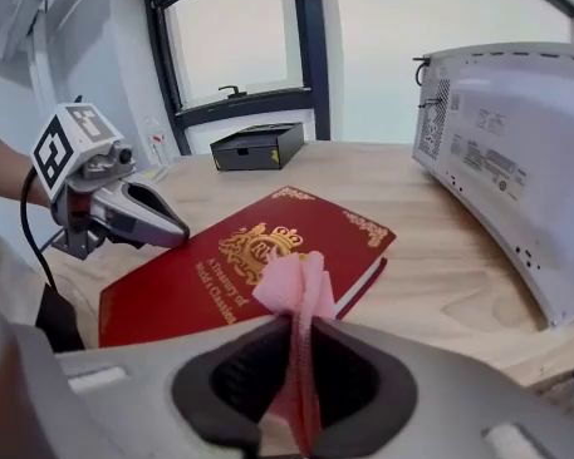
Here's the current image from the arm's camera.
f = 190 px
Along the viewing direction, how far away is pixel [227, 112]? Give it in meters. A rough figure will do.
0.95 m
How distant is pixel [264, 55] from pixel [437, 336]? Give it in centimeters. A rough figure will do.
121 cm
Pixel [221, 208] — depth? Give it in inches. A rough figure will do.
14 in
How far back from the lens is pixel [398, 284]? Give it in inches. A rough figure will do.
7 in
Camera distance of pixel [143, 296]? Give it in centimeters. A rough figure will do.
16 cm
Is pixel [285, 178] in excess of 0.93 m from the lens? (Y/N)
N
